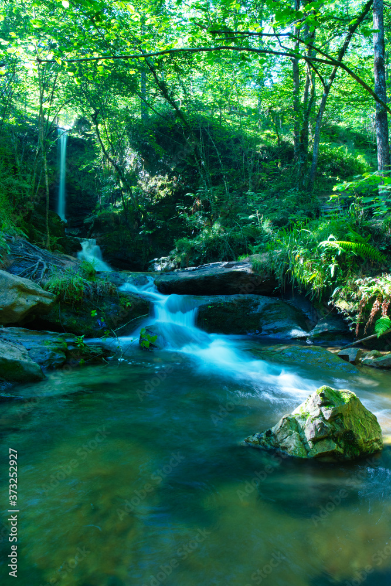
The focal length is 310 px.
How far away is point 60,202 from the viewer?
1558 cm

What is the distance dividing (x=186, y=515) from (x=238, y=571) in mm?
506

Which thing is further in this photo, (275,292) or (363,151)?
(363,151)

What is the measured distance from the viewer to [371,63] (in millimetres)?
12477

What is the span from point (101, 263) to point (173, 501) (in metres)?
11.2

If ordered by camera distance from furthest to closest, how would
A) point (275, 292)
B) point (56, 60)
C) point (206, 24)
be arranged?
point (275, 292) → point (206, 24) → point (56, 60)

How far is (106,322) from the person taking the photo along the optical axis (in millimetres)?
6879

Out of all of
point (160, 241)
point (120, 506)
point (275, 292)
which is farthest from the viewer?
point (160, 241)

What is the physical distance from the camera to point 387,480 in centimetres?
247

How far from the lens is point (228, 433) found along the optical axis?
10.6ft

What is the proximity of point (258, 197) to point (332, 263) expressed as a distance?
502cm

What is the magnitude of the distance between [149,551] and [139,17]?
42.7ft

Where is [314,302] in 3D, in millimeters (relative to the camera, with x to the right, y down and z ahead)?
(2873, 219, 7555)

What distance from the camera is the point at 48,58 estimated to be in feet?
33.6

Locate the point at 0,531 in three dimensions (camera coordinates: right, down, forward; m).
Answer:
(-1.19, 1.46, 1.92)

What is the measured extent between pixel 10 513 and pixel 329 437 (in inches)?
96.0

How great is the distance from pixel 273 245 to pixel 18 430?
6.88m

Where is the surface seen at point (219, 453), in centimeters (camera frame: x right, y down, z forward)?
(22, 147, 287)

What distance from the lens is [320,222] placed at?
7891 mm

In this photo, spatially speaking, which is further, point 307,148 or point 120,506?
point 307,148

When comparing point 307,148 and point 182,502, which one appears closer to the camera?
point 182,502

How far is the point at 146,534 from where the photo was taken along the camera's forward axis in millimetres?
1960

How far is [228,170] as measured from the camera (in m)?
13.2
